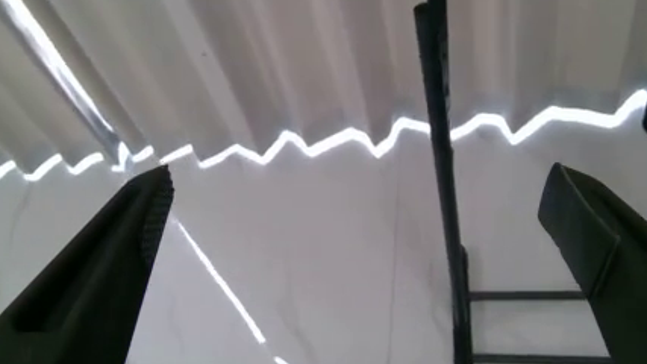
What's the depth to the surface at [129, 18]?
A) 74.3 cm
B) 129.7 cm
B)
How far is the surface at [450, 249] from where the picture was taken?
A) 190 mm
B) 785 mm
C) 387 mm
B)
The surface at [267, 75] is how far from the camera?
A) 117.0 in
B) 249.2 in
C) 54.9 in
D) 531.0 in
C)
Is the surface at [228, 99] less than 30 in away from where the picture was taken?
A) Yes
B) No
B)
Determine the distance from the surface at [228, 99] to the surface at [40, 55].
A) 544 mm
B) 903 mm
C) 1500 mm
A)
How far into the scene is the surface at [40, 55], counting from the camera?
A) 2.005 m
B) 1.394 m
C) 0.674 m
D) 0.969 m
B)
